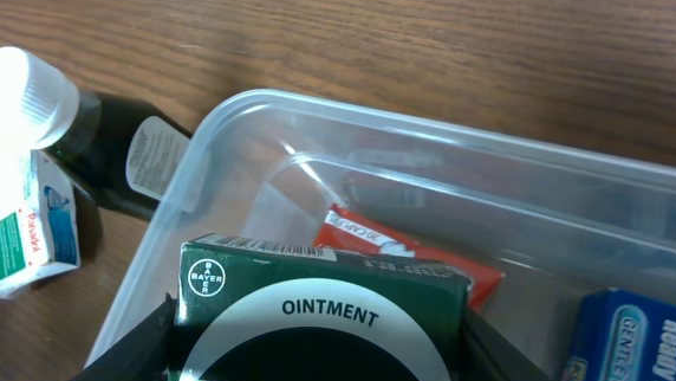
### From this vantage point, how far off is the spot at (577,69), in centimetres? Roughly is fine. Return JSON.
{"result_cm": 19}

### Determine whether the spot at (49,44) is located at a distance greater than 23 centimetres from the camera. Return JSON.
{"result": true}

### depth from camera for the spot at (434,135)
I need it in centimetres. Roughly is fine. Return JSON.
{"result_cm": 9}

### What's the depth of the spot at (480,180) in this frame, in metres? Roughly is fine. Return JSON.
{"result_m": 0.10}

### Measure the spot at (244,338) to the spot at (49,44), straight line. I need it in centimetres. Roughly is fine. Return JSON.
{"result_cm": 34}

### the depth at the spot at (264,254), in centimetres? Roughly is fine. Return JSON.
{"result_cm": 8}

